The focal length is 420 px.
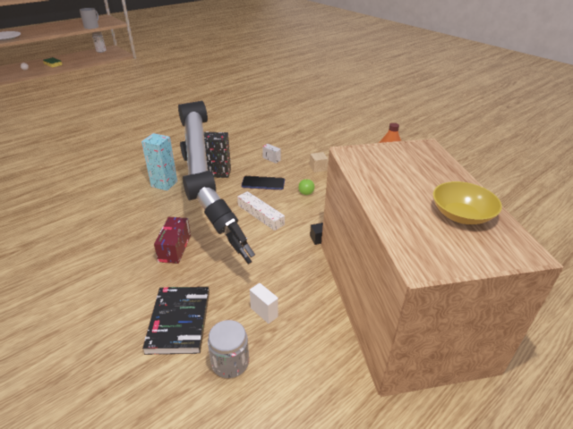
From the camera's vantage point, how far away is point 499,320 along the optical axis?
0.832 meters

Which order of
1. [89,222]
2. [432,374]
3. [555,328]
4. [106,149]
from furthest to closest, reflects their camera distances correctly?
[106,149] > [89,222] > [555,328] > [432,374]

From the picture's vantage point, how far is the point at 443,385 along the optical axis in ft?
3.122

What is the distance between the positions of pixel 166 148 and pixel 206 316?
66.3cm

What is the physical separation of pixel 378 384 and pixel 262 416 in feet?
0.845

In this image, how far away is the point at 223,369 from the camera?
0.935 m

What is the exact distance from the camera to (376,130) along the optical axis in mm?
1964

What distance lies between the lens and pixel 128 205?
1480mm

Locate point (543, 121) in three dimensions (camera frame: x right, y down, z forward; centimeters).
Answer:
(124.7, -45.0, 206.3)

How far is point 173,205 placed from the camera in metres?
1.484

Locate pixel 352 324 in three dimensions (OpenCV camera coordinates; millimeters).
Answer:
(167, 280, 1074)

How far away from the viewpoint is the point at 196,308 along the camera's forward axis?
108.8 centimetres

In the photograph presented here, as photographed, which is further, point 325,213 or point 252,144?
point 252,144

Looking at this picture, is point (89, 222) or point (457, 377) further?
point (89, 222)

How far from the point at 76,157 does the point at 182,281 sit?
2.920 feet

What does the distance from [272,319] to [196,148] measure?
1.703 ft

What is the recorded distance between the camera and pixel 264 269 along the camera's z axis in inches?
48.70

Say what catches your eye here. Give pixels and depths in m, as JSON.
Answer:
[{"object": "block", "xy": [318, 162], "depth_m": 1.642}, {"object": "box", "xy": [260, 211], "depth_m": 1.394}, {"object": "book", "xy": [177, 321], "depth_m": 1.056}]
